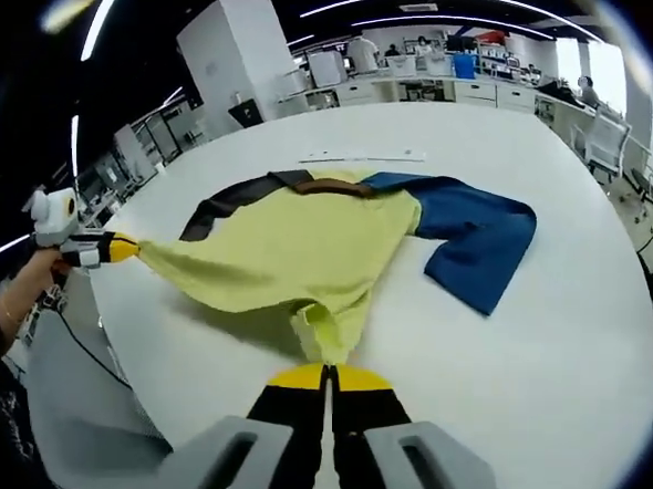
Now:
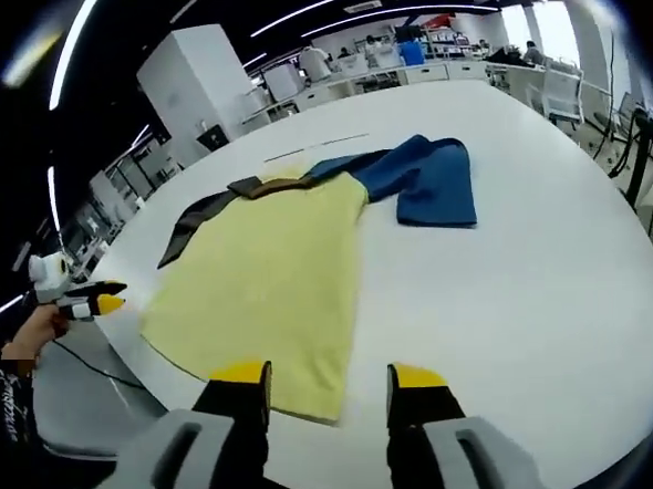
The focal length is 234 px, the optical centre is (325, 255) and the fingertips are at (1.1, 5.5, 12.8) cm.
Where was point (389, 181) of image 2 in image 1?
[443, 223]
